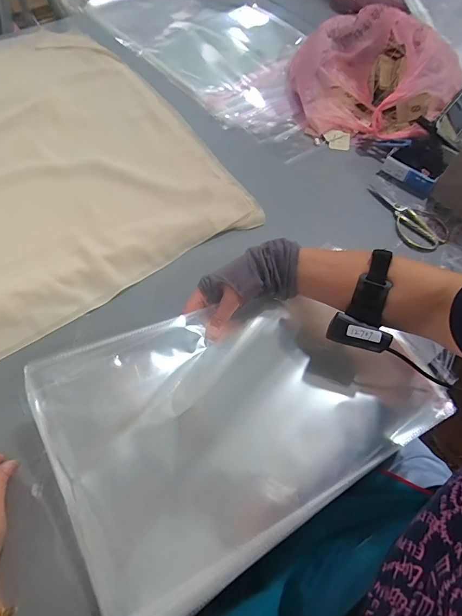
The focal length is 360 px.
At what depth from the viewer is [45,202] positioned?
580mm

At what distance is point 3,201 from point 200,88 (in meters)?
0.467

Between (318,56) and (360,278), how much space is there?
0.533 m

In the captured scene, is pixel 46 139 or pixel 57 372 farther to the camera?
pixel 46 139

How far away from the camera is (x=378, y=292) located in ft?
1.337

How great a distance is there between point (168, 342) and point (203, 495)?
179 mm

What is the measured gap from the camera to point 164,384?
0.429 metres

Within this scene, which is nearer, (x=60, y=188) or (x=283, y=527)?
(x=283, y=527)

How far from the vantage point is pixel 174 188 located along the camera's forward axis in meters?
0.624

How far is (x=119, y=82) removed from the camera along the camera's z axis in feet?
2.498

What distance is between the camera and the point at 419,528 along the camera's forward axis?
295mm

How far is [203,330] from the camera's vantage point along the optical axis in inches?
18.28

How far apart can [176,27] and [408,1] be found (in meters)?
0.570

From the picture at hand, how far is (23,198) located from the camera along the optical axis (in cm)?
58.2

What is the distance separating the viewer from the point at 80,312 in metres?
0.505

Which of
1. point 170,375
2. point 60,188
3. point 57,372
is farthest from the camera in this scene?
point 60,188

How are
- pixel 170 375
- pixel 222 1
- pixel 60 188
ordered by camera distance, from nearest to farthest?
pixel 170 375
pixel 60 188
pixel 222 1

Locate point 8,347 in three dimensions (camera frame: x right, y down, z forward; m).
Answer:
(-0.296, 0.052, 0.473)

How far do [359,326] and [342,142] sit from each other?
1.511ft

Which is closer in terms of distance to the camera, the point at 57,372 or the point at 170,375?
the point at 57,372

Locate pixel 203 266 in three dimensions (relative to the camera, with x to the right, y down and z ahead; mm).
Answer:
(-43, -65, 567)

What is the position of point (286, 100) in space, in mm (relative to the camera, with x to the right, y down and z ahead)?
(121, -453, 782)

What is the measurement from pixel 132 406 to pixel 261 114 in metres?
0.619
